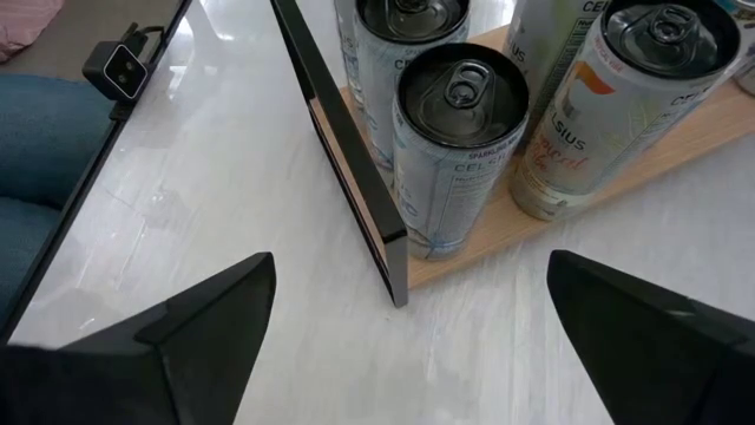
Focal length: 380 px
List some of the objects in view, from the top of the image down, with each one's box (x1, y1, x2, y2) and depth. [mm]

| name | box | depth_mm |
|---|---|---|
| white Celsius can | [512, 0, 740, 220] | 160 |
| white Celsius can | [355, 0, 470, 187] | 176 |
| white Celsius can | [503, 0, 610, 146] | 217 |
| white Celsius can | [335, 0, 363, 110] | 265 |
| wooden tray | [311, 27, 755, 288] | 326 |
| small black camera | [83, 41, 149, 103] | 391 |
| white Celsius can | [393, 44, 528, 260] | 156 |

